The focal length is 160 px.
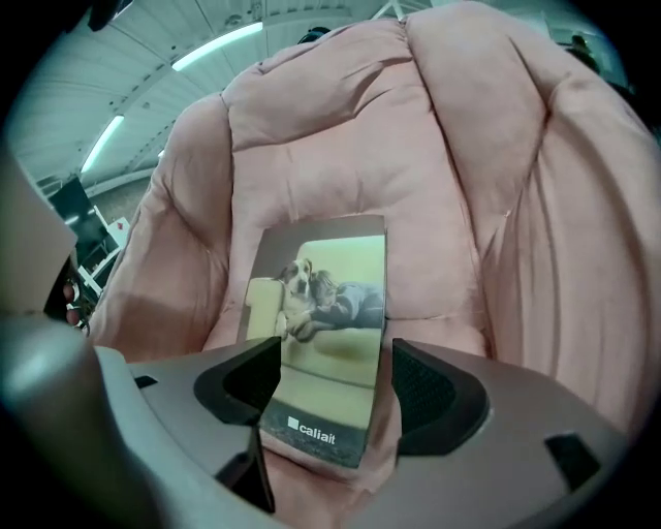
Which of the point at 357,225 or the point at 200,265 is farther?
the point at 200,265

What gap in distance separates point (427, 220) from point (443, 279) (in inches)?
2.40

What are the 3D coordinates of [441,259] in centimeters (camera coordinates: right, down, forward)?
(10.8, -0.3, 13.5)

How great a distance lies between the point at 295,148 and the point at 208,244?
0.215 m

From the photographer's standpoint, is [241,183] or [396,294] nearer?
[396,294]

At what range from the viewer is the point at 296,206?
8.24 inches

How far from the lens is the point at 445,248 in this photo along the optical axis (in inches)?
5.25

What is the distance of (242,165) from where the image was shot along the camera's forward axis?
0.220 m

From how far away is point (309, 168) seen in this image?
194 mm

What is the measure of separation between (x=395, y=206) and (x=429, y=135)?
0.092 metres

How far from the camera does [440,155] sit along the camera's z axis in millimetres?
125

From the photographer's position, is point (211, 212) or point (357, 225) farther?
point (211, 212)

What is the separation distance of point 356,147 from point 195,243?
0.286 metres

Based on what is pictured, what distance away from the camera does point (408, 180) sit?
0.144 metres

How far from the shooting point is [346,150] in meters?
0.172

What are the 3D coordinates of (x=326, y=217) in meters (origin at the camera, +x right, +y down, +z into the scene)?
(-0.007, -0.061, 0.204)

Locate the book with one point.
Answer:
(325, 332)

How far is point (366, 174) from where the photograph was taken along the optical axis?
0.543 feet
